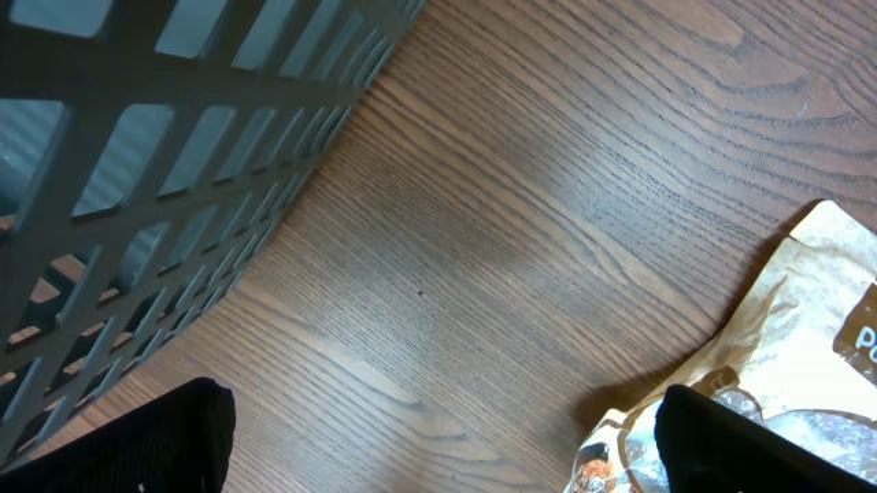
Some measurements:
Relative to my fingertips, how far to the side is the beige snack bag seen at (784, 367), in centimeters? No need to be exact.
Maybe 18 centimeters to the right.
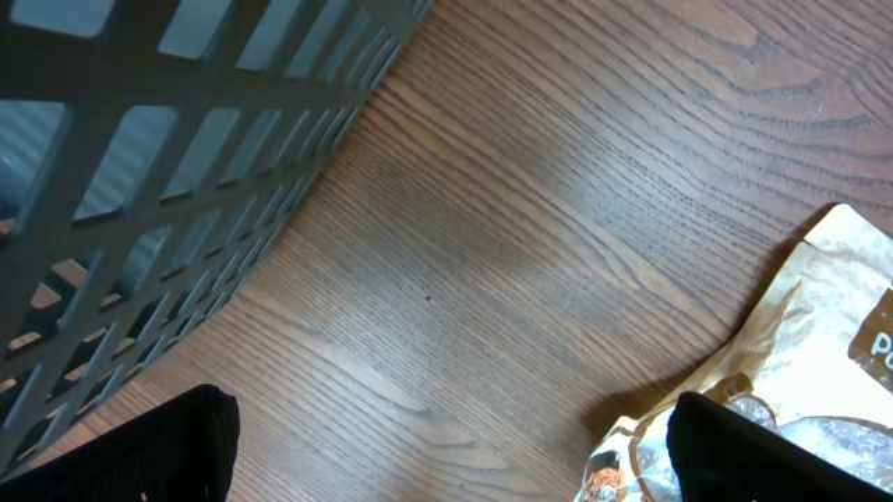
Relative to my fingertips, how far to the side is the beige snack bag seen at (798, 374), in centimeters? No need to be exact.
Maybe 18 centimeters to the right.
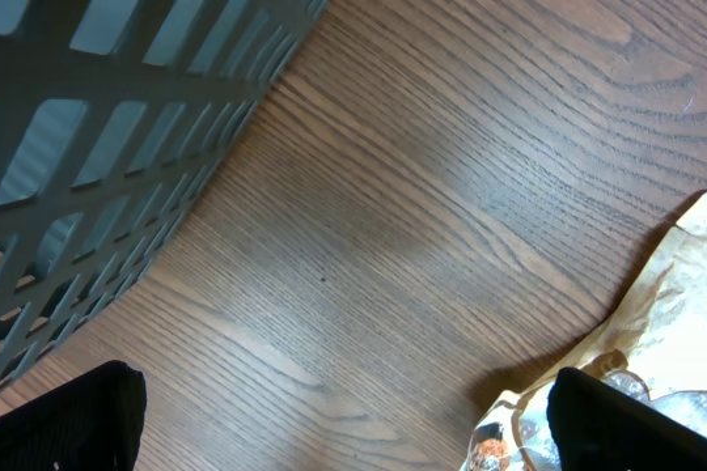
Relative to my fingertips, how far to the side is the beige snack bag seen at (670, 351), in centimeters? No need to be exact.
Maybe 18 centimeters to the right.
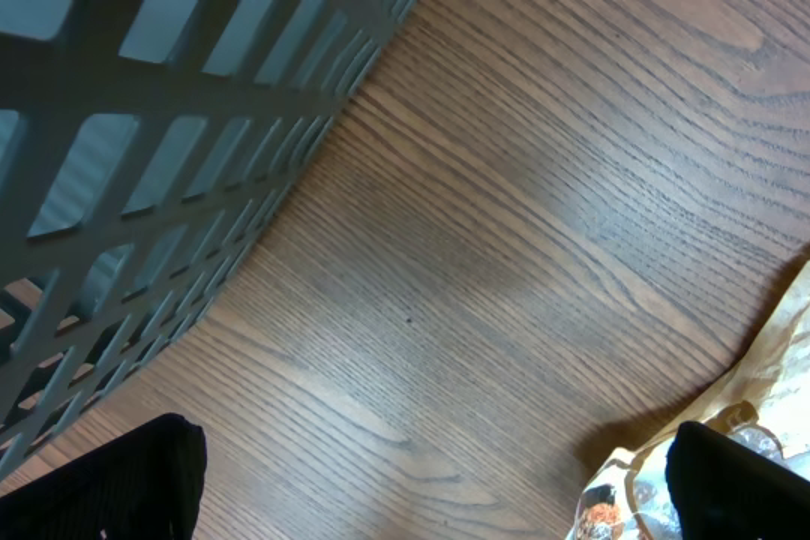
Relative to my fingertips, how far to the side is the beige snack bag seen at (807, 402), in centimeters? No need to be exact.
Maybe 18 centimeters to the right.
